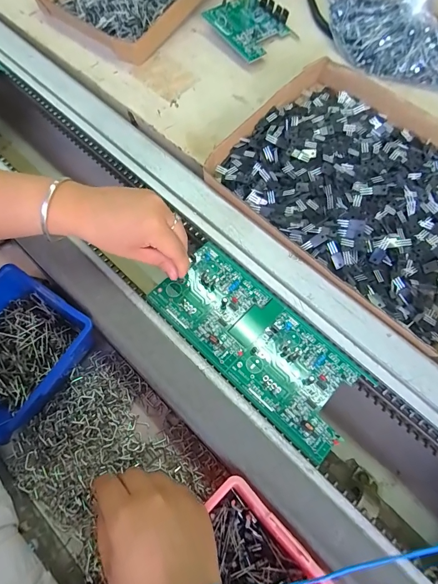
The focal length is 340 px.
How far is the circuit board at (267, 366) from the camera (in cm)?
32.6
